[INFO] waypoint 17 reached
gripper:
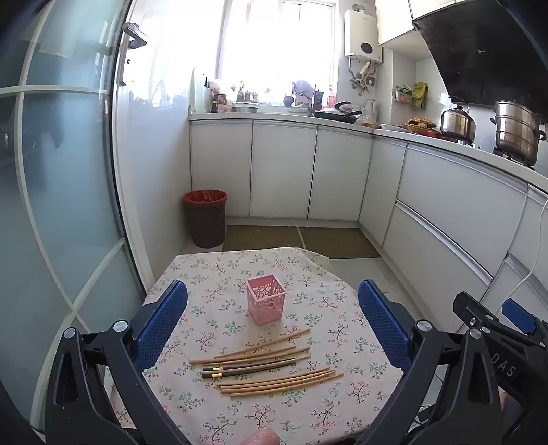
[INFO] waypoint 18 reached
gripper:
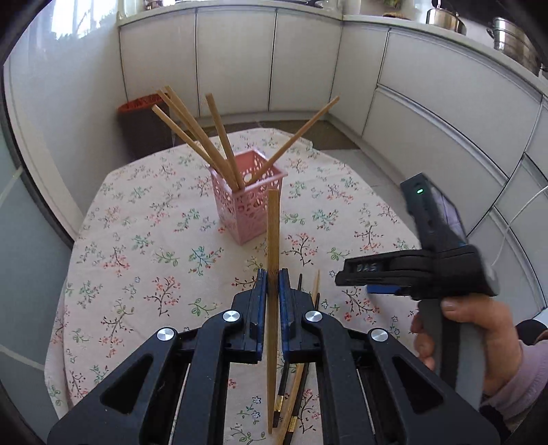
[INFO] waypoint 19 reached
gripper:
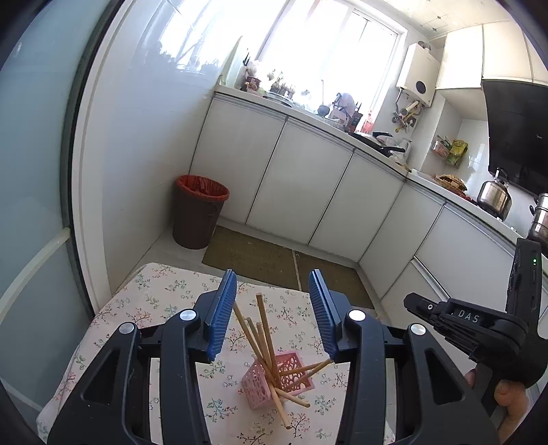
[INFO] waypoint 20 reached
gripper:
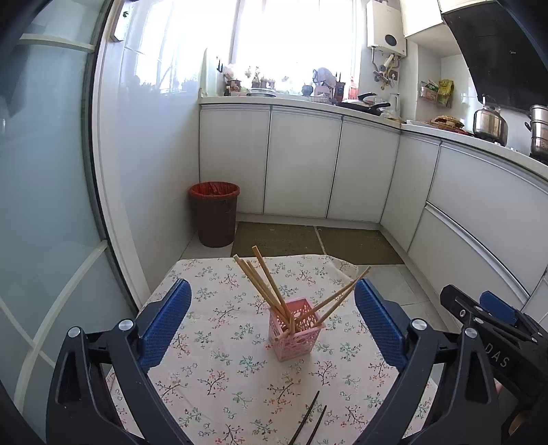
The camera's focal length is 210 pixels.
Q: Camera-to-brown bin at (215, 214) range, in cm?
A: 100.7
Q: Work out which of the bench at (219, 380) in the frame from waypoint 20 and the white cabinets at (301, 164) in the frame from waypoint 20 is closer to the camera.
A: bench
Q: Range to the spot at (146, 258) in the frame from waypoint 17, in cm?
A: 55.5
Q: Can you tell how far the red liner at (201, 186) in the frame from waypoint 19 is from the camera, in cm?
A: 103.9
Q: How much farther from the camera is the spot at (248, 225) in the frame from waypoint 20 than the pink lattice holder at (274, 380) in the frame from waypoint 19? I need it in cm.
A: 109.1
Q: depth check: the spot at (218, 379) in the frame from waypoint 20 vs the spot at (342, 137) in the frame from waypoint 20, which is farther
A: spot at (342, 137) in the frame from waypoint 20
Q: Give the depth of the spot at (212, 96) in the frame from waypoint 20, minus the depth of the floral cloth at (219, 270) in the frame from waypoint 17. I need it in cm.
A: 43.6
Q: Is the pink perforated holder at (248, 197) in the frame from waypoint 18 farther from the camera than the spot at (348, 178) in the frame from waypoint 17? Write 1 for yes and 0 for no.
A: 0
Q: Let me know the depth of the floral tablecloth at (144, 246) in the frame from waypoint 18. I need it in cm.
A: 28.1
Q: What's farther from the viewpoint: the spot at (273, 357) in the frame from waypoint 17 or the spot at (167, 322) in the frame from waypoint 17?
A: spot at (273, 357) in the frame from waypoint 17
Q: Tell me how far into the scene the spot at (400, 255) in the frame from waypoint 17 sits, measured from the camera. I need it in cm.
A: 99.0
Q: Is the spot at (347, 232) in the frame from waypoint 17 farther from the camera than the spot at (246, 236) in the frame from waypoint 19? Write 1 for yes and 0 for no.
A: 1
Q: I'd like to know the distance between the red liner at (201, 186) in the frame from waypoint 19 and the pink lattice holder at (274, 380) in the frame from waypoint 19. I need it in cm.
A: 97.7
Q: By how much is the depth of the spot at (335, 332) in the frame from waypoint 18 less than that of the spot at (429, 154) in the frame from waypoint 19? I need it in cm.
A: 118.5
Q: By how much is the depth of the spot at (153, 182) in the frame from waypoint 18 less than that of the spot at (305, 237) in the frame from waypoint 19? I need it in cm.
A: 91.1
